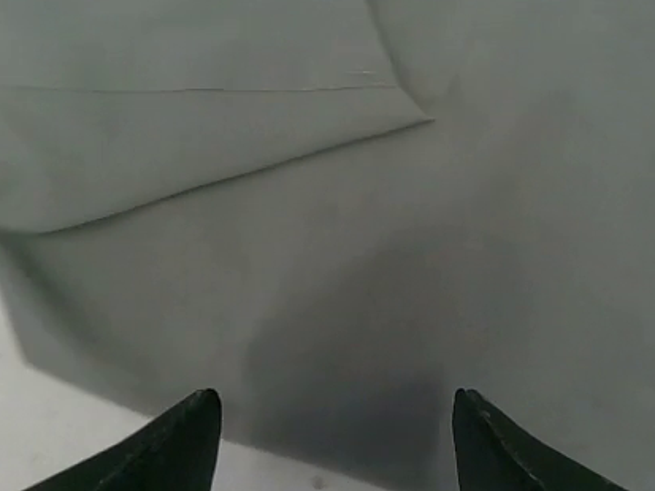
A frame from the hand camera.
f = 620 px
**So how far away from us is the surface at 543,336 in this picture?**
16cm

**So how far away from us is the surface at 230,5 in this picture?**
16cm

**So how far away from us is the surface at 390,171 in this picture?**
16cm

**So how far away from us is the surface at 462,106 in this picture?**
16cm

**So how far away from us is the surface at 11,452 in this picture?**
19cm

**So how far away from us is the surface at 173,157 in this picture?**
17cm

